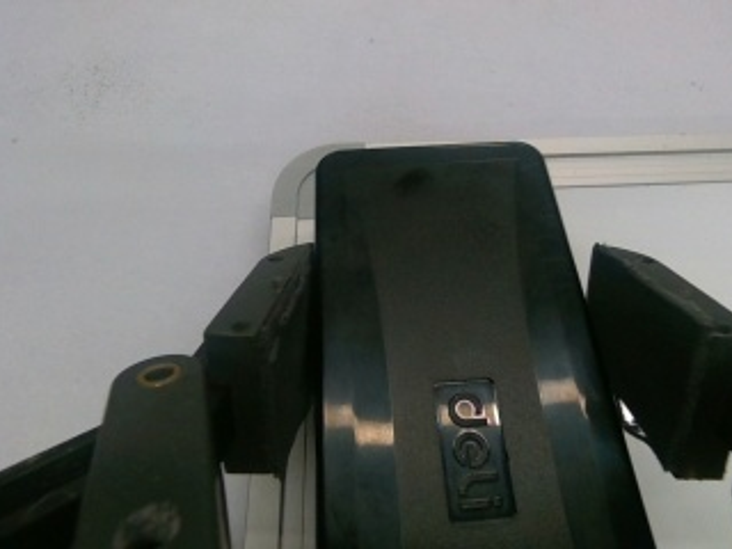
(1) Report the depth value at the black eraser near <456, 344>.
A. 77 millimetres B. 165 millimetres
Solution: A
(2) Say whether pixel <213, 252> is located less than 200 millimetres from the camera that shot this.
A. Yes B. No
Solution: A
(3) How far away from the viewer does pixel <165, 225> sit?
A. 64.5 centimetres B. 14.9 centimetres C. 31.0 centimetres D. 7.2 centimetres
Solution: B
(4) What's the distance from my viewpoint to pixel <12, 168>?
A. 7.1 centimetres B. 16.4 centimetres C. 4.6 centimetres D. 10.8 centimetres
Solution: B
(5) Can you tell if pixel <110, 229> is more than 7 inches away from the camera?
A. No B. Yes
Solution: A
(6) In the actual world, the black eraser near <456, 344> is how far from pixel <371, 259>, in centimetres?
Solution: 2.0 centimetres
